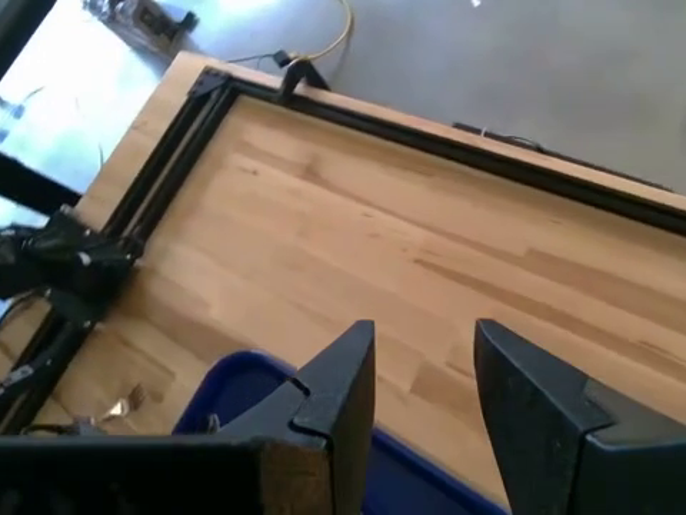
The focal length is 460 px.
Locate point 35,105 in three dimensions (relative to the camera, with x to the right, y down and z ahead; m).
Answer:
(-1.660, -0.825, 2.655)

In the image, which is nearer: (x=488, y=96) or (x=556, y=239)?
(x=556, y=239)

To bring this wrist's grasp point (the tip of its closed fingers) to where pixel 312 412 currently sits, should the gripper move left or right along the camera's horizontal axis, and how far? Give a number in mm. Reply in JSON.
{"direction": "left", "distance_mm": 25}

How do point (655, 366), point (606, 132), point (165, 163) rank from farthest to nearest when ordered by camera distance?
point (606, 132) → point (165, 163) → point (655, 366)

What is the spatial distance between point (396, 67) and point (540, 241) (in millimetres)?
1453

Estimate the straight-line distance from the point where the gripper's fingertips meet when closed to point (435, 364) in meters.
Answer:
0.421

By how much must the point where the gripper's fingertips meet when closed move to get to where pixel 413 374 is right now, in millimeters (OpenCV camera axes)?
(59, 112, 407)

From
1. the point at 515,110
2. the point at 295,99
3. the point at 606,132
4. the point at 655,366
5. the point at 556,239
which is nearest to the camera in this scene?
the point at 655,366

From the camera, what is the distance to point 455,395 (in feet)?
1.606

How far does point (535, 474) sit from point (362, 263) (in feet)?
1.689

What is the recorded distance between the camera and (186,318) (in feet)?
2.177

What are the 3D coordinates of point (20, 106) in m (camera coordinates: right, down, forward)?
(-1.762, -0.828, 2.700)

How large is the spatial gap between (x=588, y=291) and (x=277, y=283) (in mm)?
377

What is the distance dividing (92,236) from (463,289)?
561mm

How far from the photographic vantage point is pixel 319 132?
0.683 meters

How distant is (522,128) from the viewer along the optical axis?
4.853ft

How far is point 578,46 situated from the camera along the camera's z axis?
58.93 inches

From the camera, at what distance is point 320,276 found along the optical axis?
23.71 inches

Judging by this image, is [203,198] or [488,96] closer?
[203,198]

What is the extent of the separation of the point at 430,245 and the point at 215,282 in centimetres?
30.8

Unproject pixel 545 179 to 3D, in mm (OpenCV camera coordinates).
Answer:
(235, -90, 517)

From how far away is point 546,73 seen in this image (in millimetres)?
1510

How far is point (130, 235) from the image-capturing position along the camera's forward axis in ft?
2.376

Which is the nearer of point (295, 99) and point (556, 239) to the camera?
point (556, 239)

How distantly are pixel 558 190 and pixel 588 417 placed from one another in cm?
50.7

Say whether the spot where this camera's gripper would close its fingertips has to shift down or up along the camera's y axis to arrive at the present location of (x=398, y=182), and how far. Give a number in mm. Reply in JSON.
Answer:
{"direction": "up", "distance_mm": 117}

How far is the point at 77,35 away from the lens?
8.957 feet
